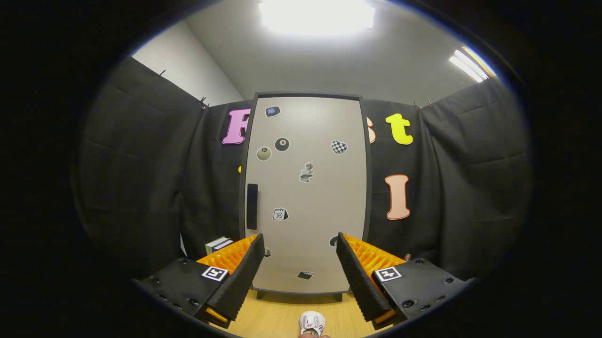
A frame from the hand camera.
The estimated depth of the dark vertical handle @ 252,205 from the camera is 38.7cm.
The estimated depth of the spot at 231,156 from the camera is 92.9cm.
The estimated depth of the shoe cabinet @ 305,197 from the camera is 41.2cm.
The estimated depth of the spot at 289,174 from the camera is 42.4cm.
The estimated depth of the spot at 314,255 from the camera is 38.4cm.
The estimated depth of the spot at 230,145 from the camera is 95.3cm.
